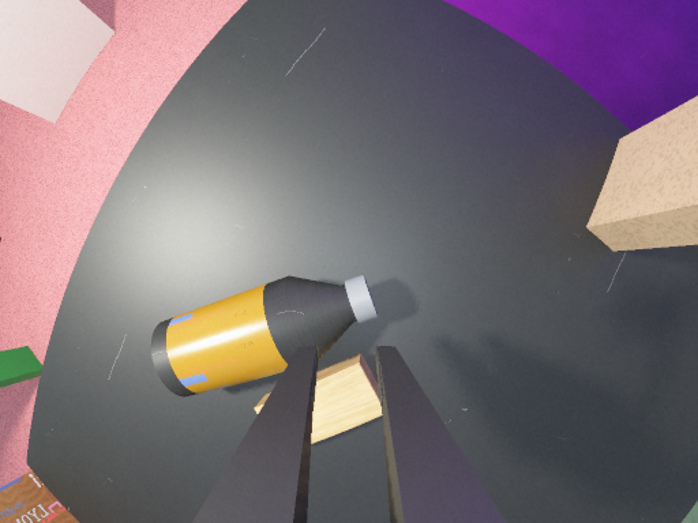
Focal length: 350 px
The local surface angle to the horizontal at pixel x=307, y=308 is 34 deg.
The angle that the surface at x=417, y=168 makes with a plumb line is 90 deg.
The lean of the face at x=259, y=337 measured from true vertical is 89 deg.
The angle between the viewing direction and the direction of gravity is 4 deg.
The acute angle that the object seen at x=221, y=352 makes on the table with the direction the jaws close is 19 deg.
